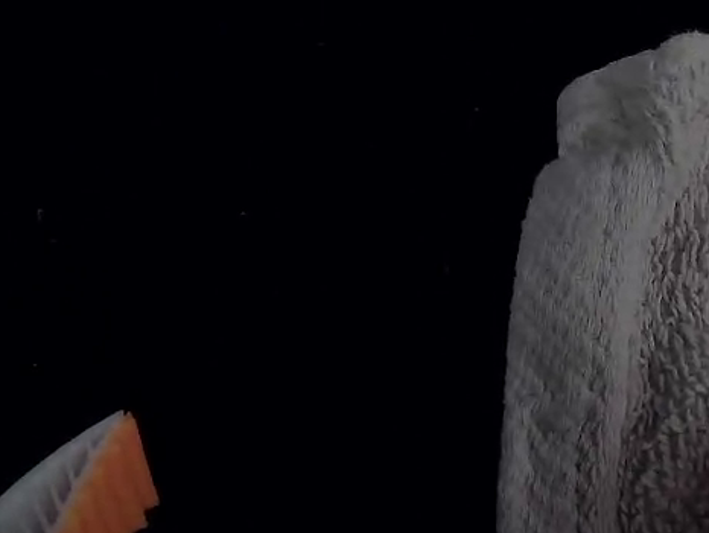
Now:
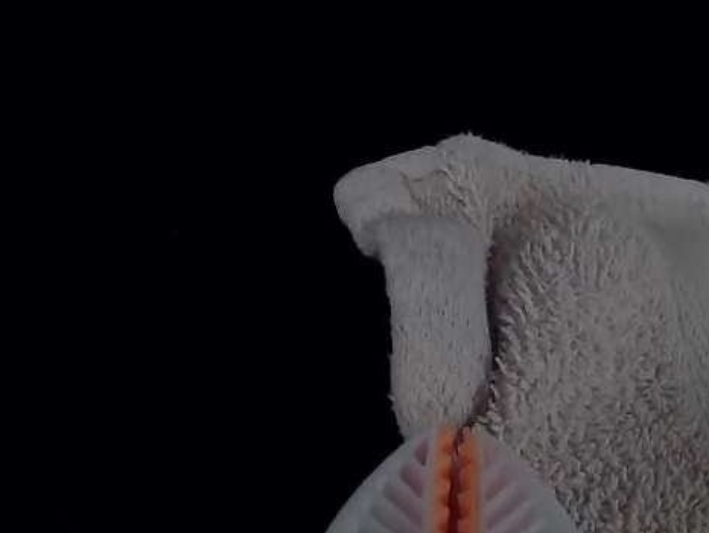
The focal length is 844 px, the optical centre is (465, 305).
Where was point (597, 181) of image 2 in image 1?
moved
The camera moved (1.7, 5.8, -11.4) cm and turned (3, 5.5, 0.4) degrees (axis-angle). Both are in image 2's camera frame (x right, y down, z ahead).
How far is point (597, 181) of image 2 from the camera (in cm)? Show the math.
Match in image 1: it moved, so can't triangulate
Depth by eye ≈ 16.5 cm
